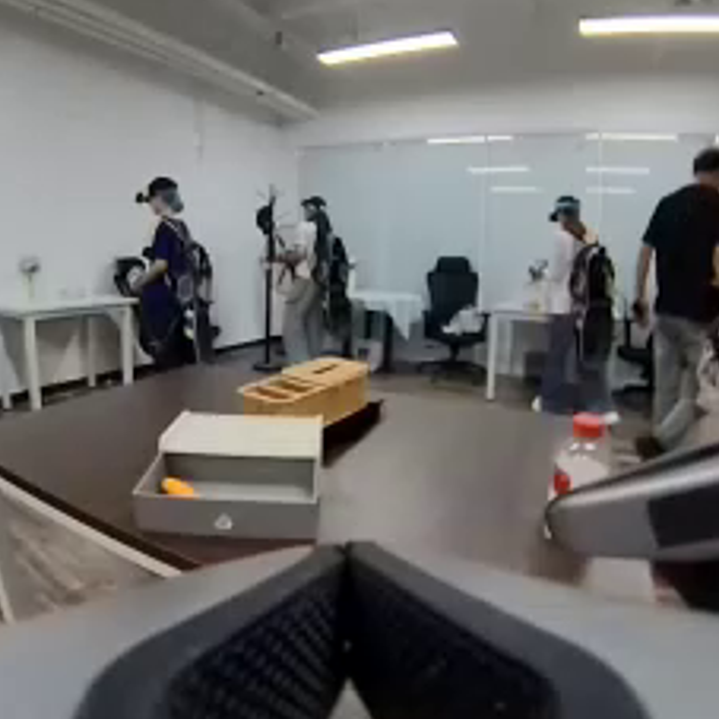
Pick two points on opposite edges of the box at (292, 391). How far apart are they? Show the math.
Physical span: about 26.6 cm
Opposite edges: (242, 391), (365, 391)
Span in the image = 365 - 242 = 123 px
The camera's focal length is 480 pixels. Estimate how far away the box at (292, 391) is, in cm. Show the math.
Distance from the camera = focal length * physical span / span in the image = 480 * 26.6 / 123 = 103.8 cm
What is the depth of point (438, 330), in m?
4.171
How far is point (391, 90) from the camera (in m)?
4.500
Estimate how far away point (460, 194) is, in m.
4.262
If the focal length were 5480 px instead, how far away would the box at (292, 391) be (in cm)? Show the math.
Distance from the camera = focal length * physical span / span in the image = 5480 * 26.6 / 123 = 1185.1 cm
